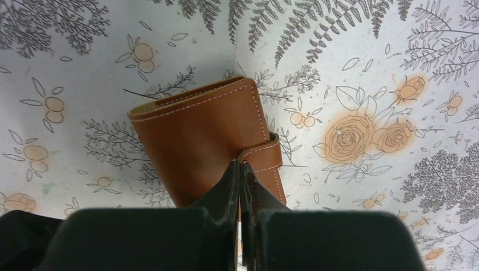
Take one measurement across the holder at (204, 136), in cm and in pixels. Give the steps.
Actual span ~ 8.1 cm
Edges: (157, 170), (277, 135)
Span in pixels = sqrt((277 - 157)**2 + (170 - 135)**2) = 125 px
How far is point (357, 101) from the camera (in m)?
0.17
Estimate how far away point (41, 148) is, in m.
0.15
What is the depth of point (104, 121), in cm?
14.9
